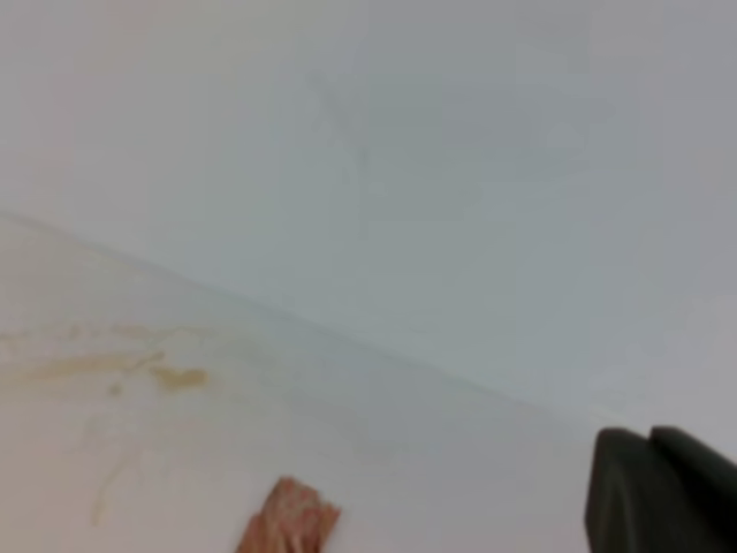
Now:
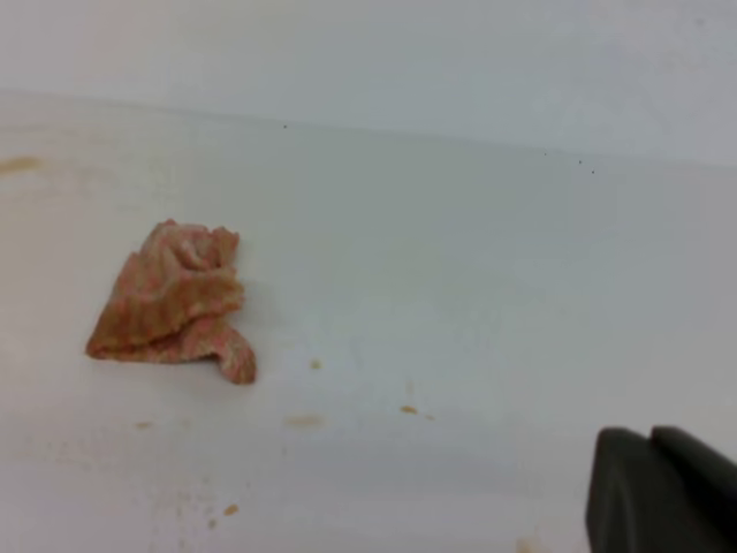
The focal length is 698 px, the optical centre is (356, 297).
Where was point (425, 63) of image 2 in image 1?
[528, 350]
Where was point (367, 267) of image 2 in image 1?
out of view
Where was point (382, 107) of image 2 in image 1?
[484, 370]
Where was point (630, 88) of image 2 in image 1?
[711, 415]
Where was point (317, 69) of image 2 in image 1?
[434, 330]
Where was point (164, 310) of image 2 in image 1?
out of view
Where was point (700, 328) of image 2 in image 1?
out of view
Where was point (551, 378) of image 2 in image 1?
out of view
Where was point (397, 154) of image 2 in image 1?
[487, 421]
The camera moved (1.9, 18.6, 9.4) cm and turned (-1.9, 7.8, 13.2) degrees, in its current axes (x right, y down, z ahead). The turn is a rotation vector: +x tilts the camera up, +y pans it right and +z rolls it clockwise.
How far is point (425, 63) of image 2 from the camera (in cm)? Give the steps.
Same point in image 1: (528, 350)
Lens distortion: small
Without the rotation = (528, 350) rotated by (1.9, -7.8, -13.2) degrees = (435, 297)
Disparity in y = 297 - 63 = 234 px
Pixels from centre = 297 - 297 = 0 px
Depth = (focal length * move down - pixels from centre * move ahead) / disparity = (698 * 18.6 - 0 * 9.4) / 234 = (12982.8 - 0) / 234 = 12982.8 / 234 = 55.5 cm
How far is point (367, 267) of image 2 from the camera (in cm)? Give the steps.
Same point in image 1: out of view, so can't triangulate
Estimated depth ≈ 42.6 cm
